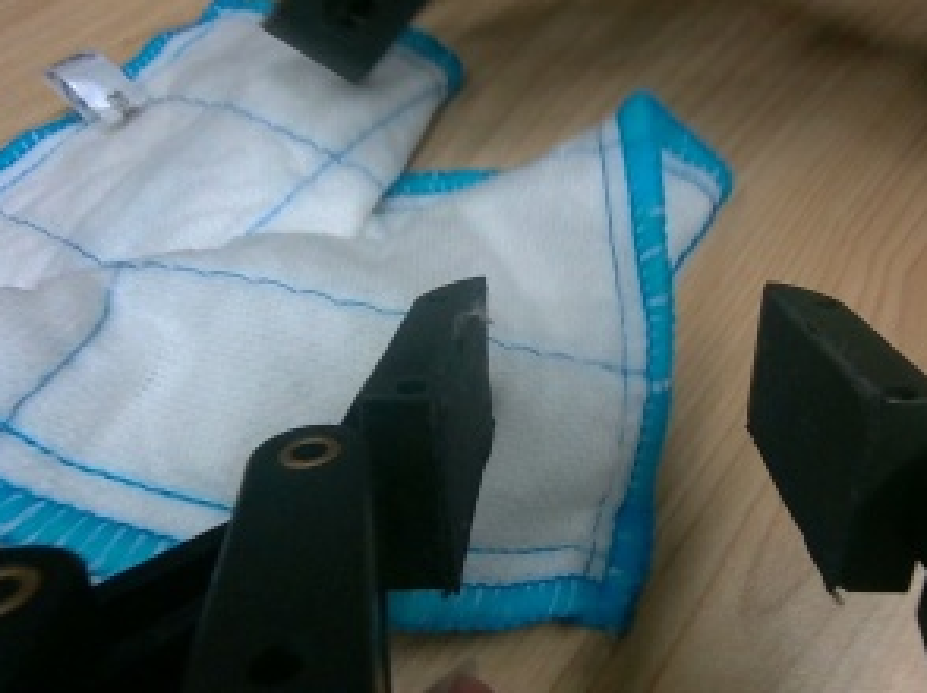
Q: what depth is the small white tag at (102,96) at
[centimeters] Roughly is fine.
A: Roughly 17 centimeters.
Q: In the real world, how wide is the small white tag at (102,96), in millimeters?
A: Roughly 20 millimeters.
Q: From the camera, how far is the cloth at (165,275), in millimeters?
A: Roughly 134 millimeters.
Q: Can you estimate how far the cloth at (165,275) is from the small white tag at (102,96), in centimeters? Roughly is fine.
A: Roughly 7 centimeters.
